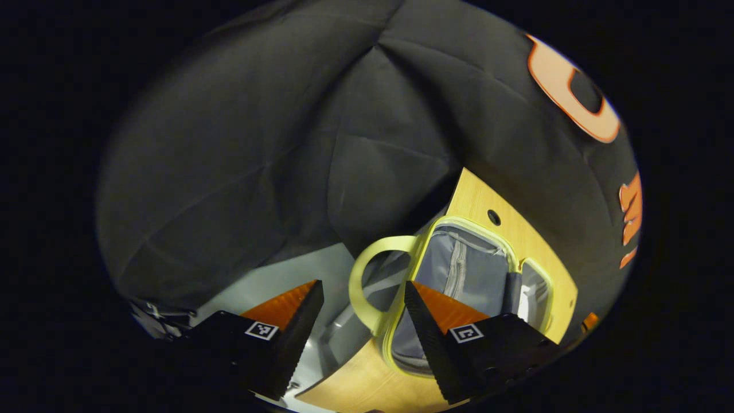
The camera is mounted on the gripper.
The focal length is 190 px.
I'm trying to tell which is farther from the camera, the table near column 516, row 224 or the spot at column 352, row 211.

spot at column 352, row 211

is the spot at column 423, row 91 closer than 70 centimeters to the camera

yes

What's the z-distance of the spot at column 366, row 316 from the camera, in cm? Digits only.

19.3

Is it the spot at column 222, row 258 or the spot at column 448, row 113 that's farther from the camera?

spot at column 222, row 258

